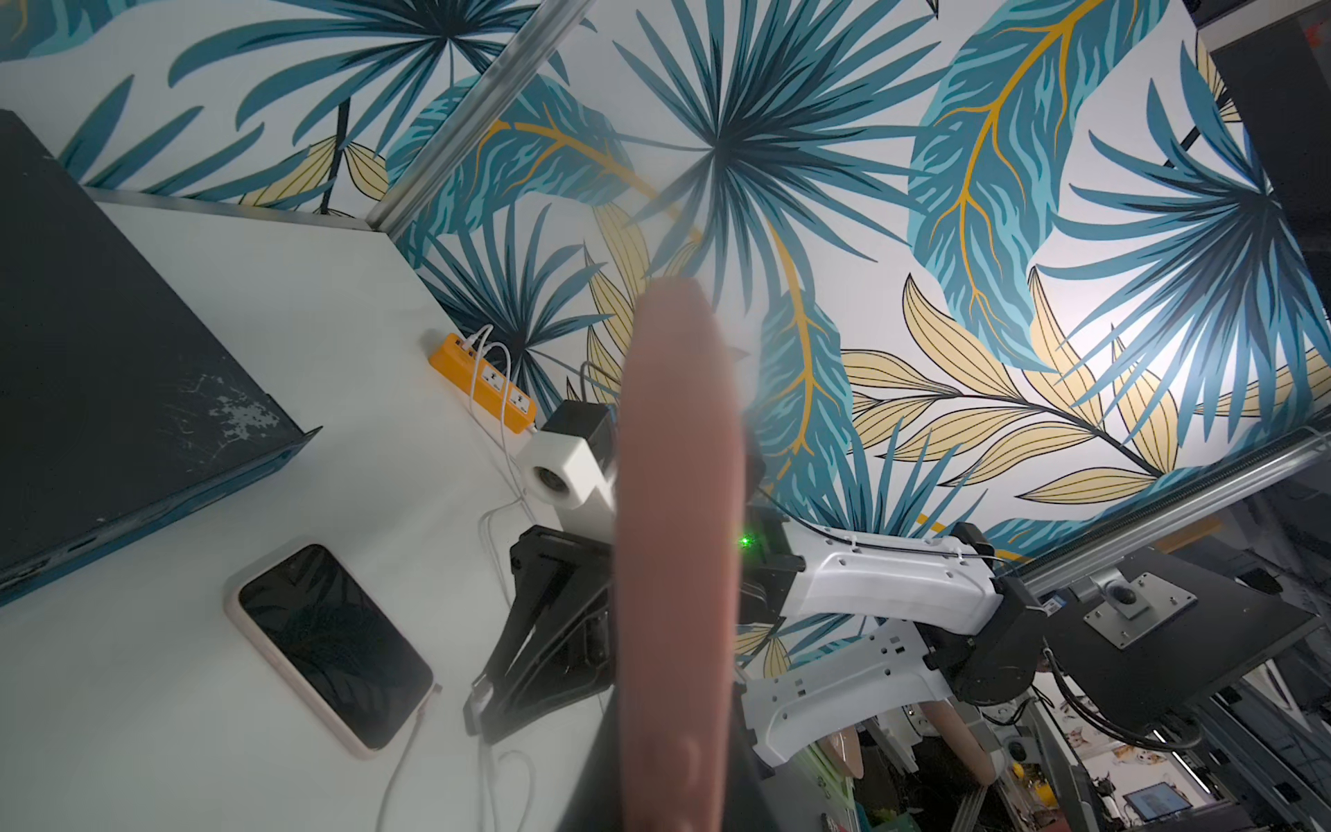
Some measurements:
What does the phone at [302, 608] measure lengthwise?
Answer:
It's about 14.8 centimetres long.
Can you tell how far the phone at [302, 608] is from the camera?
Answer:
About 34.2 centimetres.
